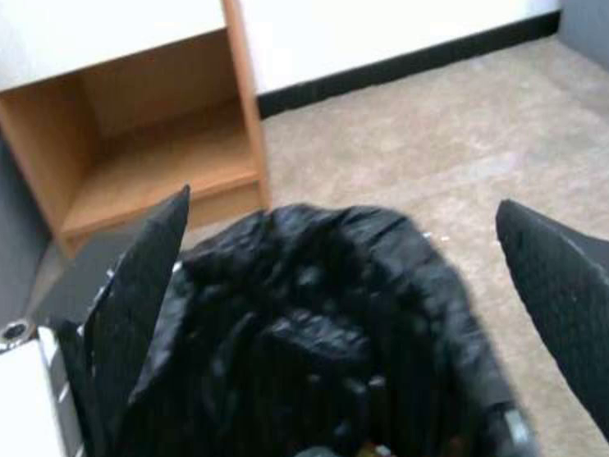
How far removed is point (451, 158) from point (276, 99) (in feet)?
1.523

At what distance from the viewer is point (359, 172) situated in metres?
0.829

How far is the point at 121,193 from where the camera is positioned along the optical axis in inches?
31.48

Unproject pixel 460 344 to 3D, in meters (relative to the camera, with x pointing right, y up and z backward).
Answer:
(0.086, -0.047, -0.220)

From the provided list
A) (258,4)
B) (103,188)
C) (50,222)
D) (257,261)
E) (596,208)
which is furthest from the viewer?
(258,4)

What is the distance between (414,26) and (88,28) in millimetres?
761

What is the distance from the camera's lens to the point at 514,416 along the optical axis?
0.181 m

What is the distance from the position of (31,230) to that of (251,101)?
466 millimetres

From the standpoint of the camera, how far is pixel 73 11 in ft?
1.915

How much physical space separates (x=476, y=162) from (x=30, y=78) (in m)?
0.782

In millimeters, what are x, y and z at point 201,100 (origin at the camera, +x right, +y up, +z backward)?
(-255, 240, -1002)

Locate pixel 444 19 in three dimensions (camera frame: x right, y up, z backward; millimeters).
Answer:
(366, 409, -1028)

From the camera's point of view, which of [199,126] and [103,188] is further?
[199,126]

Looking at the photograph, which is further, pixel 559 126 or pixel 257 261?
pixel 559 126

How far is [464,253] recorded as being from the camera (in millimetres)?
637

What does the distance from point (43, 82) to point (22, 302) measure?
306 millimetres

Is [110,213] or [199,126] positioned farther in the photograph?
[199,126]

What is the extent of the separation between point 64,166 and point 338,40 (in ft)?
2.142

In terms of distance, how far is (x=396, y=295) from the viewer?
0.265m

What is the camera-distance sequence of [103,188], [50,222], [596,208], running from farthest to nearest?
[103,188]
[50,222]
[596,208]

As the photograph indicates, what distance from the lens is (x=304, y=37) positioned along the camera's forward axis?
98.8 cm

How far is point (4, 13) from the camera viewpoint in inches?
22.37

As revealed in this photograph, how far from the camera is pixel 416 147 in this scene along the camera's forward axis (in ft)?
2.807
